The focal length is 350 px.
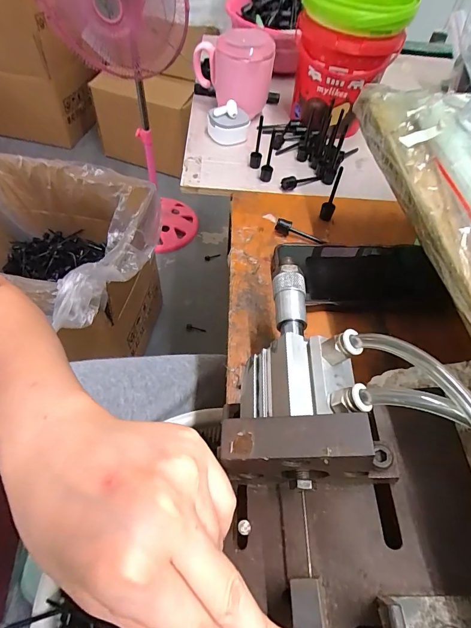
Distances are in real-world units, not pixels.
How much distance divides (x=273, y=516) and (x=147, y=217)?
2.377 feet

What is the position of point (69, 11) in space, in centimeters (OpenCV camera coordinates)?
(-40.8, -74.4, 87.0)

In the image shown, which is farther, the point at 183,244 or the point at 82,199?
the point at 183,244

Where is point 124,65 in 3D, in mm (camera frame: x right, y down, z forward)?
(-286, -645, 917)

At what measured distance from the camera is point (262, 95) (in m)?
0.488

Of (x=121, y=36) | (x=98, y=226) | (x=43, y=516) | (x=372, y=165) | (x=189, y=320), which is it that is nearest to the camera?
(x=43, y=516)

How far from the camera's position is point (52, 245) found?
975 millimetres

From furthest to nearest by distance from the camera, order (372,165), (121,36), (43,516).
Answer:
(121,36) > (372,165) > (43,516)

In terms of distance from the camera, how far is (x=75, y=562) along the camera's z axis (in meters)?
0.124

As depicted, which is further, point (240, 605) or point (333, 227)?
point (333, 227)

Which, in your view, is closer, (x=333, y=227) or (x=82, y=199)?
(x=333, y=227)

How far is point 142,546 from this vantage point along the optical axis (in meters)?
0.119

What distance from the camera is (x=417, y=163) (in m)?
0.245

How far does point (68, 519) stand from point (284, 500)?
0.429 feet

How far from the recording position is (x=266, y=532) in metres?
0.208

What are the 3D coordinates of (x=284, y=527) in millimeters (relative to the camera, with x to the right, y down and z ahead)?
(29, 125, 208)

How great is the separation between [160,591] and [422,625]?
0.134 m

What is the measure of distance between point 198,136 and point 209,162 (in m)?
0.063

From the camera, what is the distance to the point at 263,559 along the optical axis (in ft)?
0.655

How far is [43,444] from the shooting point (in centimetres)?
15.6

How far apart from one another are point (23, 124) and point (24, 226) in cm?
93.2

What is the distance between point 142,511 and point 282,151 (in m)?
0.482

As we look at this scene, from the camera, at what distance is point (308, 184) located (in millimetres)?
451
